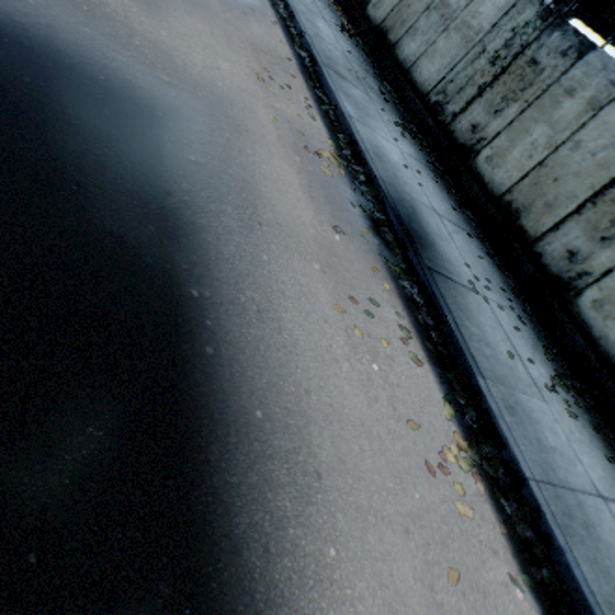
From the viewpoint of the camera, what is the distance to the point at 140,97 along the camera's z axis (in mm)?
5955

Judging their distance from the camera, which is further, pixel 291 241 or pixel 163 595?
pixel 291 241

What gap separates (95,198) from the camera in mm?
4474

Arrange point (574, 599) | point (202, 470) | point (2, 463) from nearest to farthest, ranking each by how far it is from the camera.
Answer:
point (2, 463)
point (202, 470)
point (574, 599)

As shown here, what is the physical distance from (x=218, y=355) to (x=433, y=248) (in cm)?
499

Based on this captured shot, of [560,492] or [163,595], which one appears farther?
[560,492]

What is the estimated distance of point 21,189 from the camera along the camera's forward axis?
399 centimetres

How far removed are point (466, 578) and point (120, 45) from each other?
20.3 ft

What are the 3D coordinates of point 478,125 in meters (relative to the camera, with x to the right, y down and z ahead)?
(3.37, -3.68, 11.81)

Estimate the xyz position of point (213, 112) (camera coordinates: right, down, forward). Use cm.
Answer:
(-115, -237, 694)

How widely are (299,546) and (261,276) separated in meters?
2.40

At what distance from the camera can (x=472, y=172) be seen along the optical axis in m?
11.6

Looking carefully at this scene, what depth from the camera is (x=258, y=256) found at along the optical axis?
18.3 feet

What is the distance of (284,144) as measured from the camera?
7826mm

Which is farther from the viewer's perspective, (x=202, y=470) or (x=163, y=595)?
(x=202, y=470)

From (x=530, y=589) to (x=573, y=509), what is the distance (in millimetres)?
1323

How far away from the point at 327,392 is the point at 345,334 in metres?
0.93

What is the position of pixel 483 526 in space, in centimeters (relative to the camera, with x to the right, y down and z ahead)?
(147, 181, 533)

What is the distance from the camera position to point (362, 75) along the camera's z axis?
1314 cm

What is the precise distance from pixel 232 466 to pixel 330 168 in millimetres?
5588

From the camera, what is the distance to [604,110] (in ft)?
32.3

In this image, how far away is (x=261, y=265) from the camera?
5.52 m

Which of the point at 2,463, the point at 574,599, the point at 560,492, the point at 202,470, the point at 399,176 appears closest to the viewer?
the point at 2,463
